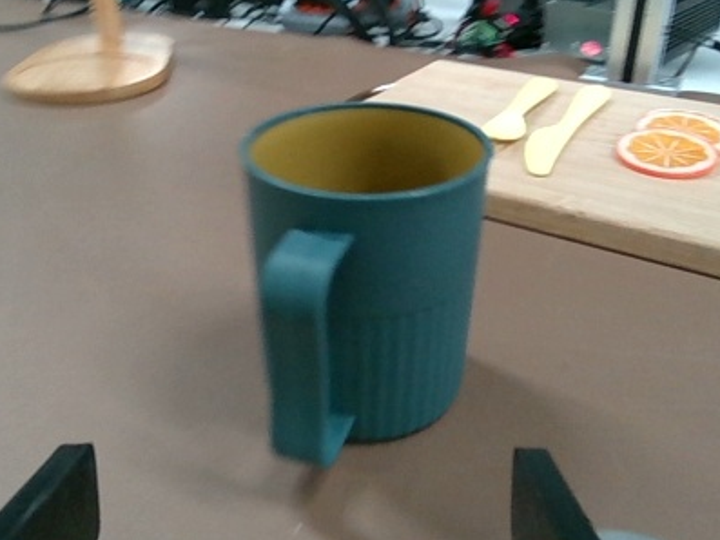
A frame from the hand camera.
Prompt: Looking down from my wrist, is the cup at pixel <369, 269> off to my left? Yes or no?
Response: no

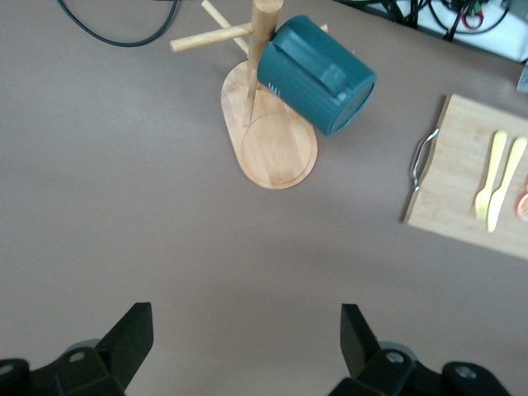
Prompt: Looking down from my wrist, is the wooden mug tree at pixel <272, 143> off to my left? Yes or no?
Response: no

